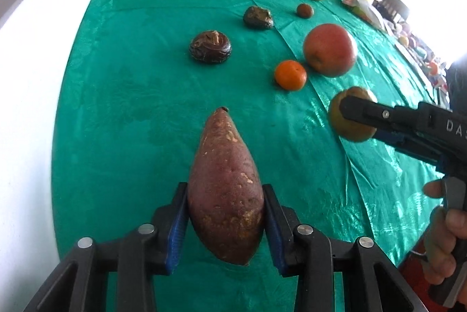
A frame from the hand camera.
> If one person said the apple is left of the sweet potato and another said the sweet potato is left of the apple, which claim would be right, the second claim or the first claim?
the second claim
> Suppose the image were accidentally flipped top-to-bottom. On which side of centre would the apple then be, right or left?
right
